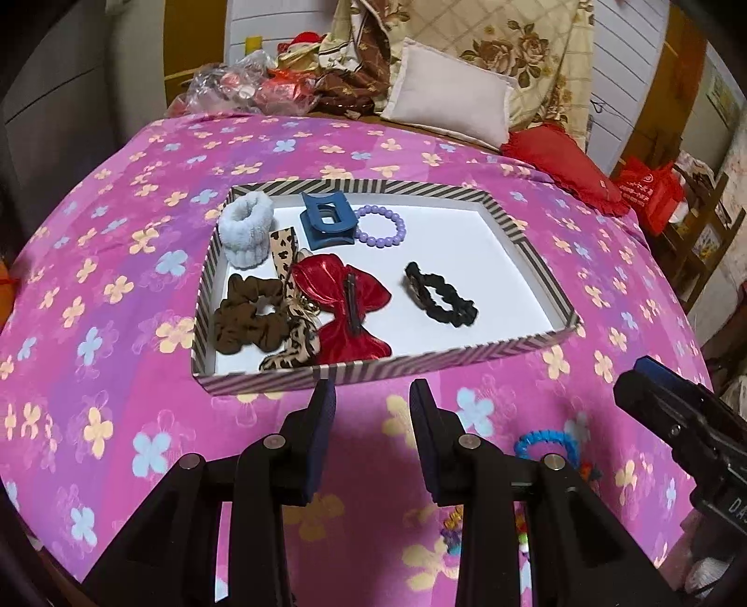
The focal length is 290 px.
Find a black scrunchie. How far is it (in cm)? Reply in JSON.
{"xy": [465, 313], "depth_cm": 24.6}
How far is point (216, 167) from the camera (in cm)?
36.9
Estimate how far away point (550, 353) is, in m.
0.25
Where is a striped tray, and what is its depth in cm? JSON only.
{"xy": [546, 289], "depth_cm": 27.3}
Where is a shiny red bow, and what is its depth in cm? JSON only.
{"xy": [346, 292], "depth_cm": 21.8}
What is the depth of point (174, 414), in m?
0.16
